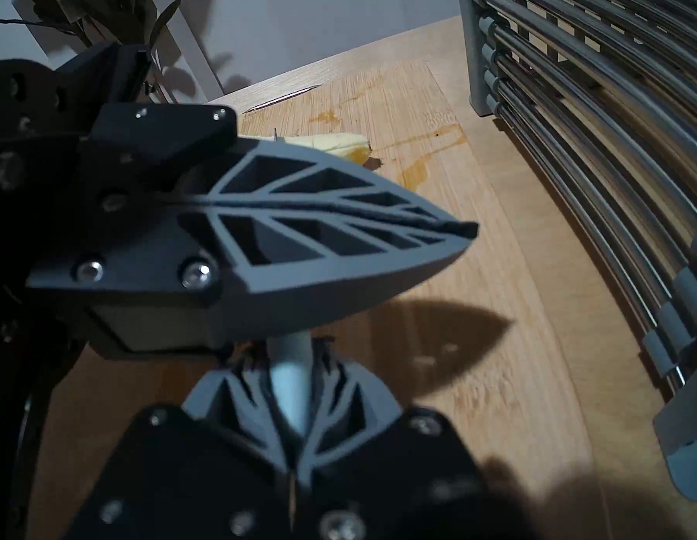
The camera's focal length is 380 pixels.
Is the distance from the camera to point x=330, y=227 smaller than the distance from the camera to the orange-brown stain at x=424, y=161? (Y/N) Y.
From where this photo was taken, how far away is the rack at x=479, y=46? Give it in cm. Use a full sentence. The rack at x=479, y=46 has a depth from the camera of 20.9 cm.
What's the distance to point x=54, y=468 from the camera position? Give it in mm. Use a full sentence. The camera sees point x=54, y=468 at a depth of 143 mm.
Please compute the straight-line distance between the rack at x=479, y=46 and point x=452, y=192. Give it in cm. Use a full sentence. The rack at x=479, y=46 and point x=452, y=192 sit about 9.9 cm from each other.
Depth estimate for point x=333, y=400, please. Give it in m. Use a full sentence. The camera is separated from point x=333, y=400 by 0.087 m.
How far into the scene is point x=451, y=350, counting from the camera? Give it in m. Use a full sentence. The range from the camera to point x=451, y=350 is 0.137 m.
